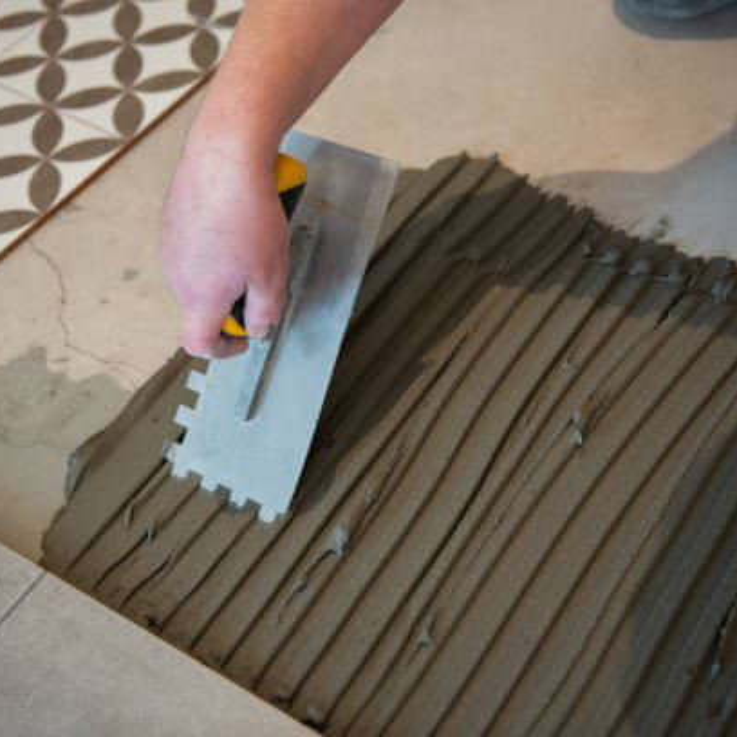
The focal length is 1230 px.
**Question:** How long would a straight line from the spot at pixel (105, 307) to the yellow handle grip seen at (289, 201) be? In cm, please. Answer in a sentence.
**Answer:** From the spot at pixel (105, 307) to the yellow handle grip seen at (289, 201) it is 30.1 cm.

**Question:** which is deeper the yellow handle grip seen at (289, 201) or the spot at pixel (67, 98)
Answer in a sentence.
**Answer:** Of the yellow handle grip seen at (289, 201) and the spot at pixel (67, 98), the one farther from the camera is the spot at pixel (67, 98).

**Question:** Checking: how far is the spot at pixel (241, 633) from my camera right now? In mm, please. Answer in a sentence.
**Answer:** The range from the camera to the spot at pixel (241, 633) is 859 mm.

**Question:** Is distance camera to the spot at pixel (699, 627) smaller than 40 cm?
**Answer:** No

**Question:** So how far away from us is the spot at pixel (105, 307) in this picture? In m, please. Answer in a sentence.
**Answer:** The spot at pixel (105, 307) appears at a camera distance of 1.065 m.

